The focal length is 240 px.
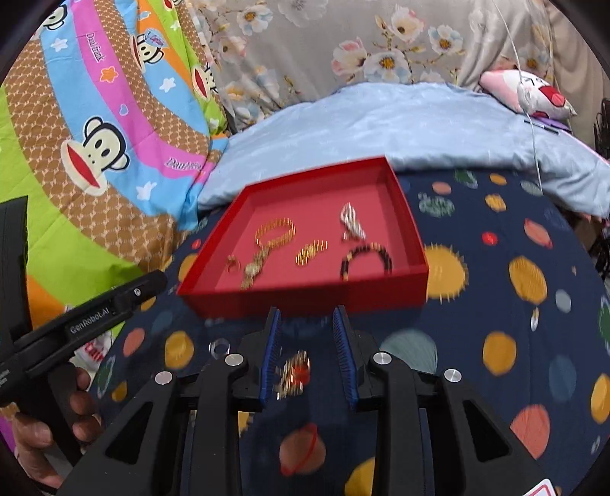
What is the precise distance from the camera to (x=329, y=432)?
135 millimetres

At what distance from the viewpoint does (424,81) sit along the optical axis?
772 mm

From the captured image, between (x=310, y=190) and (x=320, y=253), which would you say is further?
(x=310, y=190)

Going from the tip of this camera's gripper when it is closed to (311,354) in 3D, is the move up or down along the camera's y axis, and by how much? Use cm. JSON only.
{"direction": "down", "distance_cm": 4.5}

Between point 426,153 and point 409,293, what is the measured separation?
0.285m

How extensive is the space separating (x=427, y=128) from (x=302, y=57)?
0.759 m

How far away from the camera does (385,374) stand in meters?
0.069

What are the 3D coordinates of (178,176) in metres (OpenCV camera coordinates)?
(-0.321, -0.202, 0.509)

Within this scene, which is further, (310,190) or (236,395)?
(310,190)

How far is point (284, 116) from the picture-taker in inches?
34.73

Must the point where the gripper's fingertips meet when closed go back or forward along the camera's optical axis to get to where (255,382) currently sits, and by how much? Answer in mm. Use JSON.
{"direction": "back", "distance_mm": 59}

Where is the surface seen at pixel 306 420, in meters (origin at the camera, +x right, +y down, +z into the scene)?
(0.000, 0.122, 0.146)

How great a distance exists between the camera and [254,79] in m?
0.882

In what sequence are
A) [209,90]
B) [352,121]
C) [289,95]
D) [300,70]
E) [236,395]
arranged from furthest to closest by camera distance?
[289,95], [300,70], [209,90], [352,121], [236,395]

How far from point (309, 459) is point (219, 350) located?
0.138 m

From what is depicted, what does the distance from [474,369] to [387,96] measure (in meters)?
0.998

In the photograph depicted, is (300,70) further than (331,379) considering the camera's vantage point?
Yes

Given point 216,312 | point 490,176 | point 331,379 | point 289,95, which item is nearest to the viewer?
point 331,379

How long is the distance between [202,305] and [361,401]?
206 millimetres

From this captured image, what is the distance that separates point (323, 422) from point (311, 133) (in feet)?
2.064

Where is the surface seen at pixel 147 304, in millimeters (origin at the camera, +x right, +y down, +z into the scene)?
(-253, 76, 310)

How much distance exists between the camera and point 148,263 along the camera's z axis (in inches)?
14.54

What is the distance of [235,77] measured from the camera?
86.5 cm

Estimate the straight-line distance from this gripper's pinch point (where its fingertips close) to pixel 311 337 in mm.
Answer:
75

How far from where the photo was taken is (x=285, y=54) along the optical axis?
2.534 feet

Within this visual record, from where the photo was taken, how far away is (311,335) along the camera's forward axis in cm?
19.8

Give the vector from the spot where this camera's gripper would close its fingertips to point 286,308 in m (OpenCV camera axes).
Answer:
(-0.018, 0.009, 0.075)
